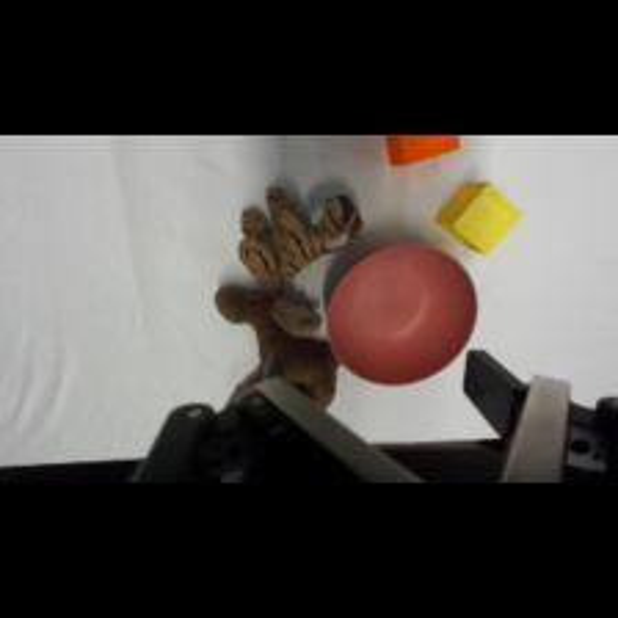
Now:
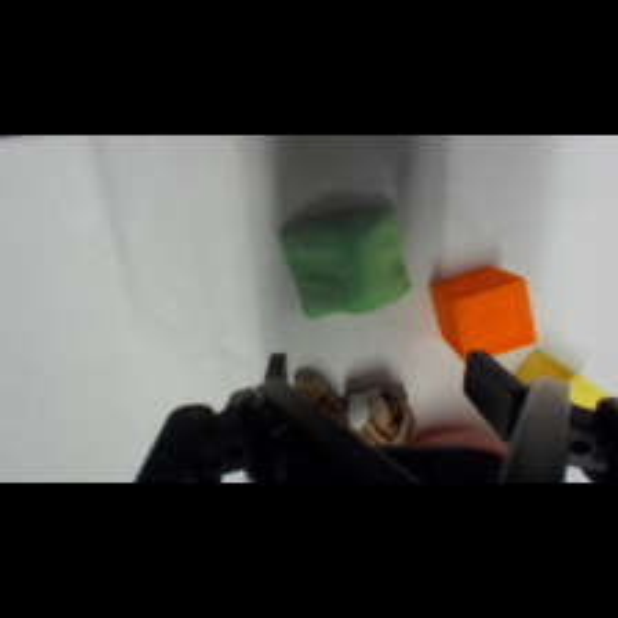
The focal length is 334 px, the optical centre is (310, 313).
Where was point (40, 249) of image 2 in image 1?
out of view
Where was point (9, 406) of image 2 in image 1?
[9, 204]
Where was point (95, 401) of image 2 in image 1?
[89, 204]
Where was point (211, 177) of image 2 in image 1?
out of view
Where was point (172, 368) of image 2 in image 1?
[160, 176]
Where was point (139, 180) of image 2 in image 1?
out of view
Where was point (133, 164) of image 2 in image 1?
out of view
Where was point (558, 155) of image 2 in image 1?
out of view
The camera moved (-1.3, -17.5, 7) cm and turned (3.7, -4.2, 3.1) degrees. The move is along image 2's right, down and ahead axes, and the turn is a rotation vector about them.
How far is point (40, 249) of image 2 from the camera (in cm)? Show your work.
In image 1: out of view, so can't triangulate
Depth ≈ 29.1 cm
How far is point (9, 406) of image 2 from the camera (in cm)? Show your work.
In image 1: (9, 204)
Lens distortion: small
Corrected for the turn = (9, 204) rotated by (-3.7, 4.2, -3.1) degrees = (51, 248)
Shift in y = 248 - 406 = -158 px
Pixels from centre = 248 - 313 = -65 px
Depth = (focal length * move down - pixels from centre * move ahead) / shift = (334 * (-17.5) - (-65) * 7) / (-158) = (-5845 - (-455)) / (-158) = -5390 / (-158) = 34.1 cm
